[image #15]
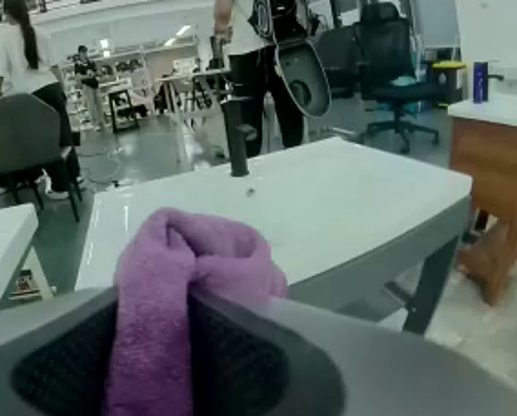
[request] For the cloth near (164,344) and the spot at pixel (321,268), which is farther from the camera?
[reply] The spot at pixel (321,268), I'd say.
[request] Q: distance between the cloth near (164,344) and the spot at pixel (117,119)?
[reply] Around 4.41 m.
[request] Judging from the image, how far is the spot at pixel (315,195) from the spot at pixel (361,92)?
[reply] 1.95 m
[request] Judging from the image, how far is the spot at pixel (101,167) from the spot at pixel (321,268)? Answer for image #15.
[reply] I get 2.31 m.
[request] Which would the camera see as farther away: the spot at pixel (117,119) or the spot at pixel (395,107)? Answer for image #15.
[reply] The spot at pixel (117,119) is farther.
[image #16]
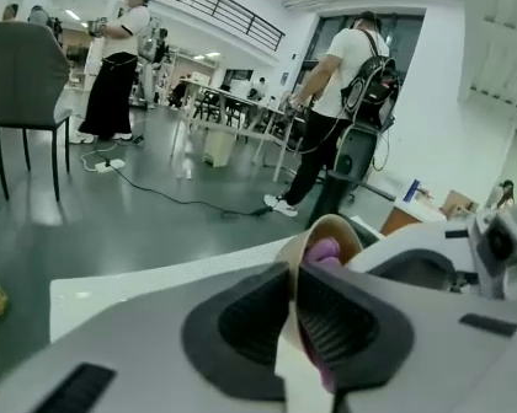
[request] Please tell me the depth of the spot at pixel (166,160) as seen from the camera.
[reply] Roughly 1.53 m from the viewpoint.
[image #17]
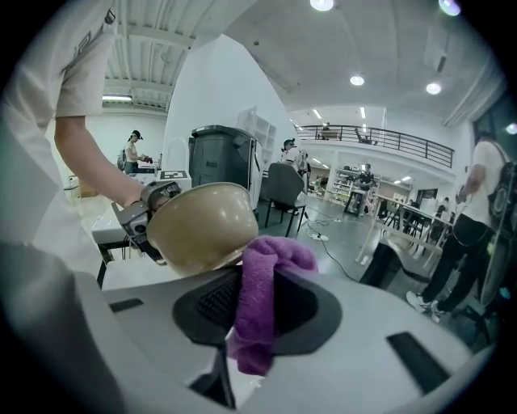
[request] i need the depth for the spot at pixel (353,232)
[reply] The camera is 1.71 m from the spot at pixel (353,232).
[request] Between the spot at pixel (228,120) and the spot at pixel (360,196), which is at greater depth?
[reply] The spot at pixel (360,196) sits farther back.
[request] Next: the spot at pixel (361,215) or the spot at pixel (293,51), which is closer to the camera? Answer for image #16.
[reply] The spot at pixel (361,215), I think.
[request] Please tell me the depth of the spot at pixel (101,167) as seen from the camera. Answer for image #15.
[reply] 2.12 m.
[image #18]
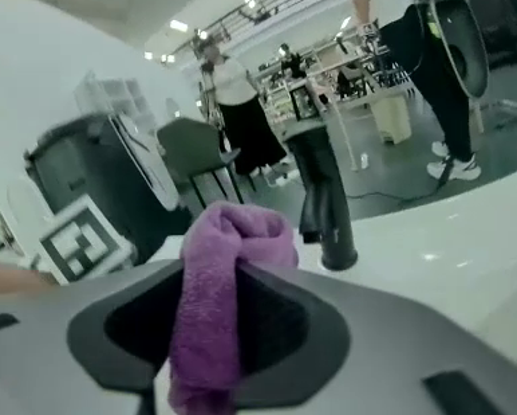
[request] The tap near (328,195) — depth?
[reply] It's 0.21 m away.
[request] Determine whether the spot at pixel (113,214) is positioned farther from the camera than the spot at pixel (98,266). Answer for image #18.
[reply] Yes.
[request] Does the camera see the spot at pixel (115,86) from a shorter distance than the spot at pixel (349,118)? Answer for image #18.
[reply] Yes.
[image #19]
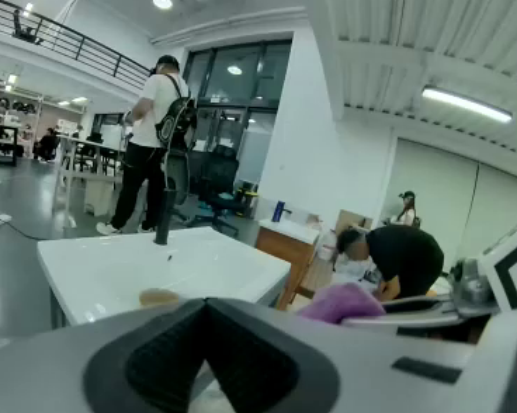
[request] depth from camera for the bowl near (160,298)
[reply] It's 0.35 m away.
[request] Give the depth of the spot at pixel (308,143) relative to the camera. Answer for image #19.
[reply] That's 3.83 m.
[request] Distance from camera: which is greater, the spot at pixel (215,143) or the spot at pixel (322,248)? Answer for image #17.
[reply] That would be the spot at pixel (322,248).
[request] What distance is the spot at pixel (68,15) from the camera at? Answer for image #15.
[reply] Roughly 3.22 m.
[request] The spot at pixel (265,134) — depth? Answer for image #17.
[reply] 2.35 m.
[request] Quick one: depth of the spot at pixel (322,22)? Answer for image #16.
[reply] Approximately 3.34 m.
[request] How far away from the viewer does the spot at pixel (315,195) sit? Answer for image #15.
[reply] About 0.53 m from the camera.
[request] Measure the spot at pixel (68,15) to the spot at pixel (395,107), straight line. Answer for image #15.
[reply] About 5.12 m, straight-line.
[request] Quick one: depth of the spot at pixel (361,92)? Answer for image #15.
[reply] About 2.13 m from the camera.
